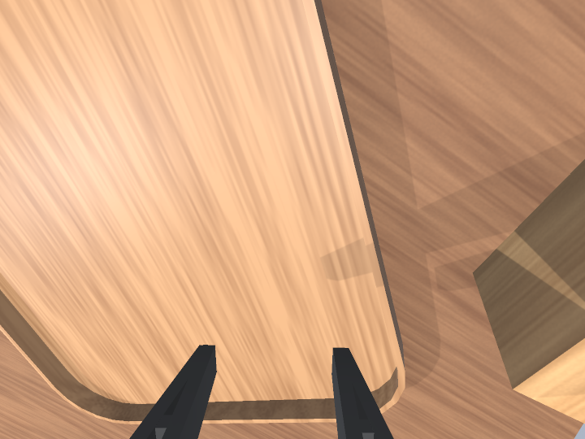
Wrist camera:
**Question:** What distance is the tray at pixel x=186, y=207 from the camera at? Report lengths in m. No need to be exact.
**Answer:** Roughly 0.12 m from the viewpoint.

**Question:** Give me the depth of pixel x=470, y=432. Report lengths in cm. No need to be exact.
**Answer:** 16 cm or so.

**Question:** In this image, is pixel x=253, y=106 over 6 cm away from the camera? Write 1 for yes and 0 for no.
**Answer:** 1

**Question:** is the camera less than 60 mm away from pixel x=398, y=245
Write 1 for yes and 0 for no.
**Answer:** 0

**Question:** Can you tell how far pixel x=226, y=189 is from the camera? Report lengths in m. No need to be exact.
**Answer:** Close to 0.12 m.

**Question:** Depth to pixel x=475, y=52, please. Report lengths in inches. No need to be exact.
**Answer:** 4 in from the camera.

